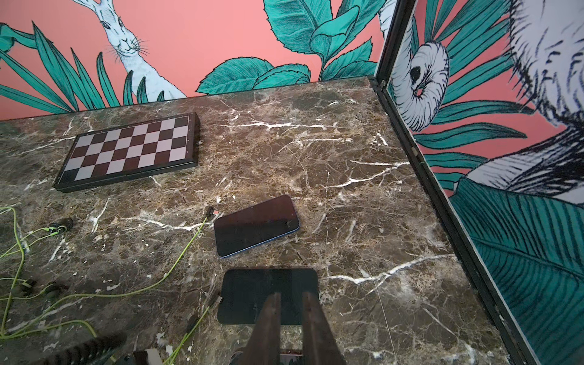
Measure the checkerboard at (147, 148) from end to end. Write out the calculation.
True span ≈ 28.6 cm
Edge pixels: (62, 165), (198, 138)
Span in pixels = √((198 − 62)² + (165 − 138)²) = 139 px
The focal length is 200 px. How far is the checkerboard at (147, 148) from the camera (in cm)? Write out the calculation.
Depth = focal length × true span / span in pixels = 200 × 28.6 / 139 = 41.2 cm
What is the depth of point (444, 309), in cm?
28.8
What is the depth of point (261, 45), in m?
0.535
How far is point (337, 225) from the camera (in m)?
0.361
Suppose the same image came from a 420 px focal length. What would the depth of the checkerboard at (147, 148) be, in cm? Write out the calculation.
Depth = focal length × true span / span in pixels = 420 × 28.6 / 139 = 86.4 cm
